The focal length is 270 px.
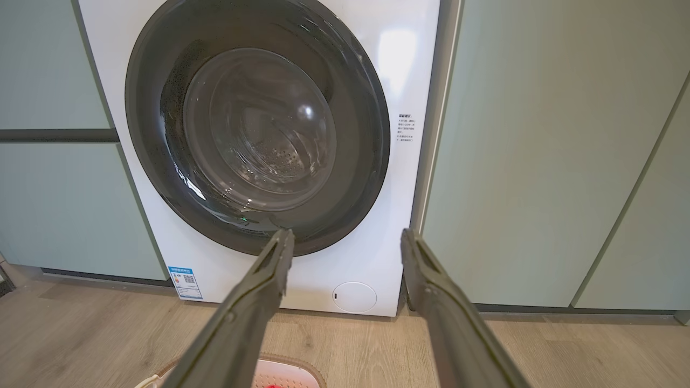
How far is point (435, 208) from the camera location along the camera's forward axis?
22.32 inches

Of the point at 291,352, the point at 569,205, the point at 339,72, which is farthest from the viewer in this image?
the point at 291,352

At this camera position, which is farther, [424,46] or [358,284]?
[358,284]

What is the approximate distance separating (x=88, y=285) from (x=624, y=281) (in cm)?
154.8

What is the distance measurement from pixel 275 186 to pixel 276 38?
0.281m

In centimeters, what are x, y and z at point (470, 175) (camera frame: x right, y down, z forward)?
(25.8, -3.4, 53.2)

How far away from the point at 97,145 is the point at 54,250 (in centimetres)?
43.0

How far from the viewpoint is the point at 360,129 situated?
1.489 ft

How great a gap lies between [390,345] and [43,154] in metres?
0.934

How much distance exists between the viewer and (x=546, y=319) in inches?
28.68

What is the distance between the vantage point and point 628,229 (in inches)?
22.60

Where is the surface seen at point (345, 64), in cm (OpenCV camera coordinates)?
(0.5, -20.1, 41.6)

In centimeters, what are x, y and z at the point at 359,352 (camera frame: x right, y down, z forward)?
(4.1, 38.9, 64.0)

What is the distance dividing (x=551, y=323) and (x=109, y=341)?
1.181 metres

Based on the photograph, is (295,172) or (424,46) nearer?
(424,46)

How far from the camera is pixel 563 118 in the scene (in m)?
0.480

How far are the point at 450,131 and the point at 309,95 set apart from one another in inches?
10.60

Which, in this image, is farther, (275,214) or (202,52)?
(275,214)

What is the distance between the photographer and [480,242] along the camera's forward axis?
0.598 metres

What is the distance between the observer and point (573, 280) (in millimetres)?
634

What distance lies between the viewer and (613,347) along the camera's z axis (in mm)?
640

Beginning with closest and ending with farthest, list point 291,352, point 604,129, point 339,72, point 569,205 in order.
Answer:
point 339,72 → point 604,129 → point 569,205 → point 291,352

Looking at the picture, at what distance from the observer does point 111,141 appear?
1.799 feet
